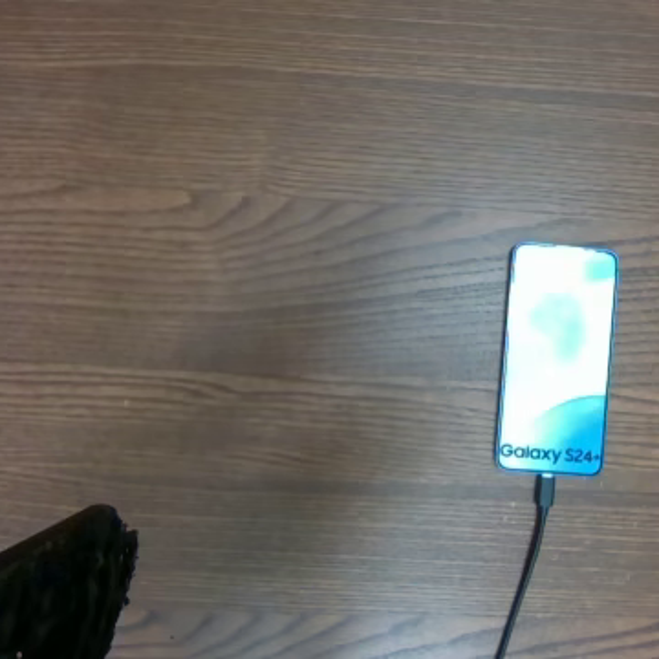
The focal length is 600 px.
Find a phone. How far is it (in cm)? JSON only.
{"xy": [561, 286], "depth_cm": 41.3}
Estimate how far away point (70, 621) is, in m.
0.08
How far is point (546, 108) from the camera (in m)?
0.42
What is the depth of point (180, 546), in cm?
39.9
